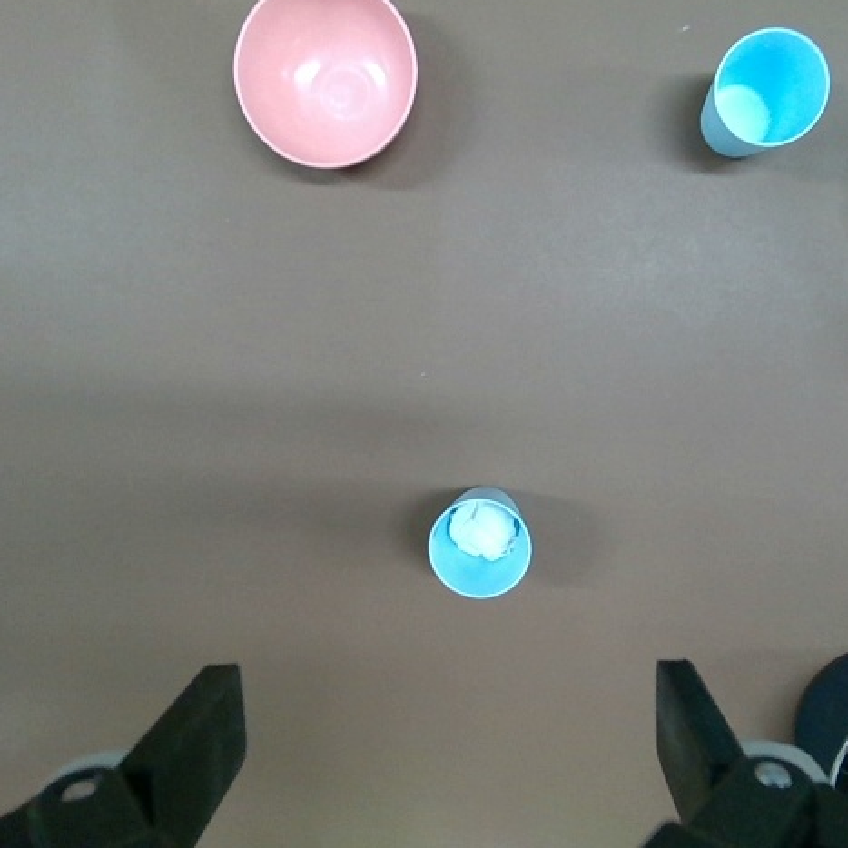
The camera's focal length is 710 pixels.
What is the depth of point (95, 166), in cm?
56.8
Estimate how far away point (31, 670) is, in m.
0.64
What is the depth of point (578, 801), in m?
0.63
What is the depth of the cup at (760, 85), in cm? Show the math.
Physical size ≈ 8.0 cm
Endpoints: (744, 37), (780, 146)
Size in the image = √((780 − 744)² + (146 − 37)²) = 115 px
Distance = focal length × physical size ÷ size in the image = 710 × 8.0 ÷ 115 = 49.4 cm
